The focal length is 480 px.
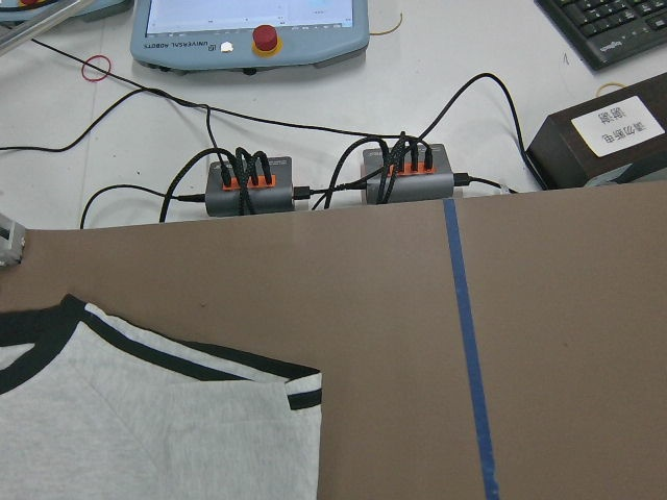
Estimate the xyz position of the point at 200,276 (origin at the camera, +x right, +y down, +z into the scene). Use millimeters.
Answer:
(-115, 24, 412)

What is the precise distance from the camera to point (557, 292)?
0.397 metres

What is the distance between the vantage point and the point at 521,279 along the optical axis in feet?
1.317

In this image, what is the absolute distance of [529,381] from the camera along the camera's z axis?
37.2 centimetres

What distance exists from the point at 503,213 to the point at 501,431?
0.181 metres

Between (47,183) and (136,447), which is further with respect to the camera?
(47,183)

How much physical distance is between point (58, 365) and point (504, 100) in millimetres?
550

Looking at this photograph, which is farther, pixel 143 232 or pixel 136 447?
pixel 143 232

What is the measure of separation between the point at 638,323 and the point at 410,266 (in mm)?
187

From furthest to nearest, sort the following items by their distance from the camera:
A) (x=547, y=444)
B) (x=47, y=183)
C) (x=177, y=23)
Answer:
(x=177, y=23)
(x=47, y=183)
(x=547, y=444)

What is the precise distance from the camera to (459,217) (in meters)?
0.423

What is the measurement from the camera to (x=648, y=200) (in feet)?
1.387

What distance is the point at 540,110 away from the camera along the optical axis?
58.3 centimetres

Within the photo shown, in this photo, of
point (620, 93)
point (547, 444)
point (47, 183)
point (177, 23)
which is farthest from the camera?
point (177, 23)

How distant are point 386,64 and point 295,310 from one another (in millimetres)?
373

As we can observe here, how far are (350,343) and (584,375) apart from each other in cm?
18.2

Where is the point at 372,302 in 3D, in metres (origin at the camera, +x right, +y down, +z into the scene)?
(0.031, 0.045, 0.399)

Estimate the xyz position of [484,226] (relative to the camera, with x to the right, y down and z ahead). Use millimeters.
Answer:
(130, -19, 419)

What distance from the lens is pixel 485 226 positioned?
0.419 metres

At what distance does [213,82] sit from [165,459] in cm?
44.8

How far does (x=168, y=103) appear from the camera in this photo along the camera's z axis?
60.4 centimetres

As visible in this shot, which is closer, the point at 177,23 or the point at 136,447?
the point at 136,447

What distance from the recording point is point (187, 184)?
1.837 feet
